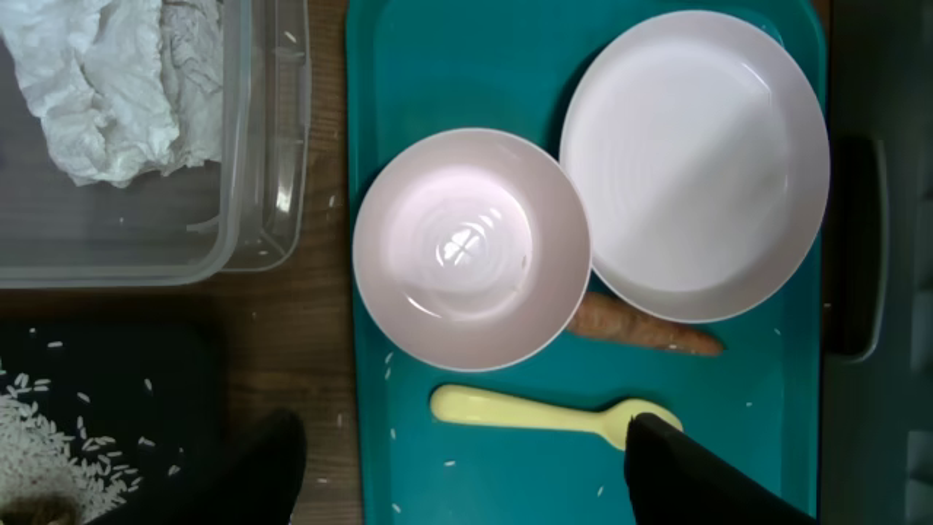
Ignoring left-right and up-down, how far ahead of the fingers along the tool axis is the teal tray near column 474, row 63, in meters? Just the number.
0.227
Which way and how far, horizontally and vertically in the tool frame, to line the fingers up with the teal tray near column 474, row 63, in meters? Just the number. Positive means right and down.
(0.004, -0.056)
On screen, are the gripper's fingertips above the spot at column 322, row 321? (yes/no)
No.
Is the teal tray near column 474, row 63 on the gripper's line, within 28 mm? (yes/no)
No.
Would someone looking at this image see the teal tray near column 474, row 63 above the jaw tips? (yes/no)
Yes.
